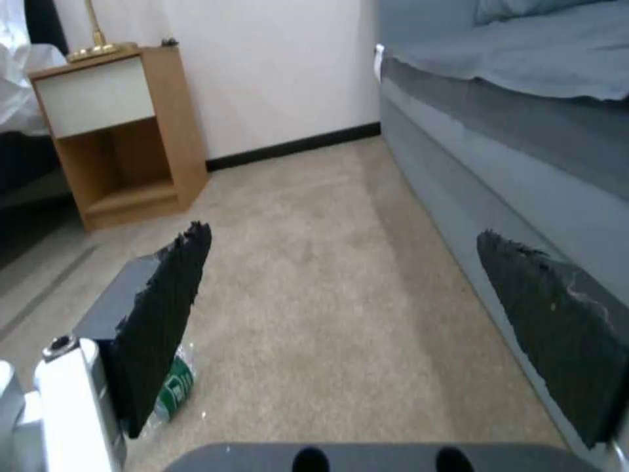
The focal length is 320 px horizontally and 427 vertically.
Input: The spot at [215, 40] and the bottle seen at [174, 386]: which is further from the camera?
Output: The spot at [215, 40].
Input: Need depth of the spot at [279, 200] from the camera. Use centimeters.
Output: 111.7 centimeters.
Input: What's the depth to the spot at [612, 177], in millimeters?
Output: 253 millimeters.
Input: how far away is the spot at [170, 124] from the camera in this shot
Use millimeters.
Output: 1179 millimeters.
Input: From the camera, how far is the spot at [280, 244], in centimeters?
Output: 87.0 centimeters.
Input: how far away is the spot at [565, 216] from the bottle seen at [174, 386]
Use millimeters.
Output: 532 millimeters.
